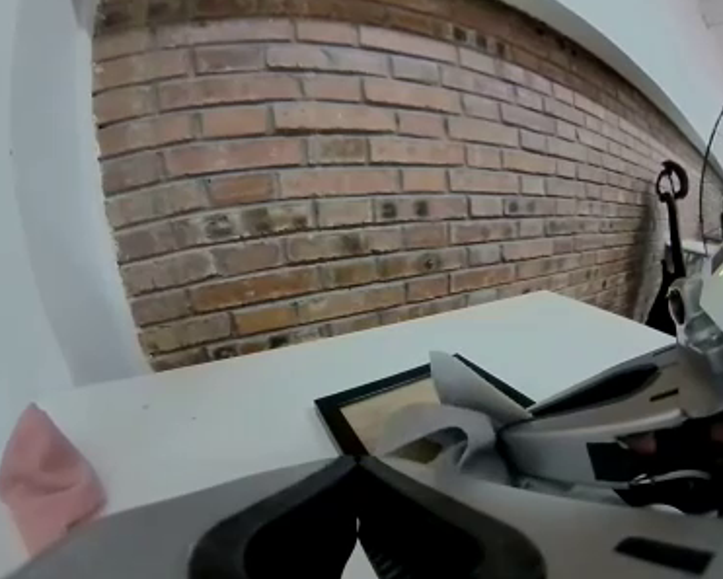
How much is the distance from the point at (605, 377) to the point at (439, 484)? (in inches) 4.7 inches.
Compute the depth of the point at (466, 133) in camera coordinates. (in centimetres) 61.9 centimetres.
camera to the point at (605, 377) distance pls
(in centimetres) 12.8 centimetres.
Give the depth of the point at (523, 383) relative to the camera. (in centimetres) 25.3 centimetres.
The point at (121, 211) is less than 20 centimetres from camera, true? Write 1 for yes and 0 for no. 0
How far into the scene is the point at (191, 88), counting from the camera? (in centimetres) 40.2 centimetres.
